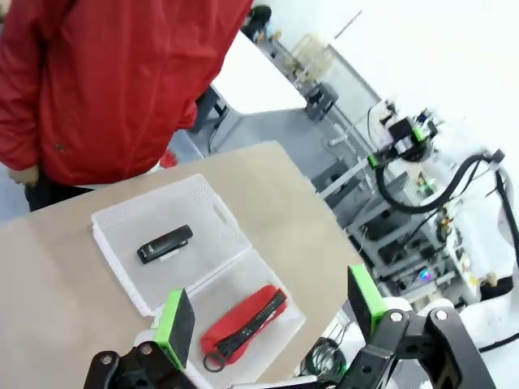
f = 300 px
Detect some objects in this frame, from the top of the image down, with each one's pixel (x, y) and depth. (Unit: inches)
white table: [248, 83], 49.2 in
gray stool: [320, 99], 135.5 in
white plastic box: [219, 267], 23.1 in
red pouch: [223, 344], 19.1 in

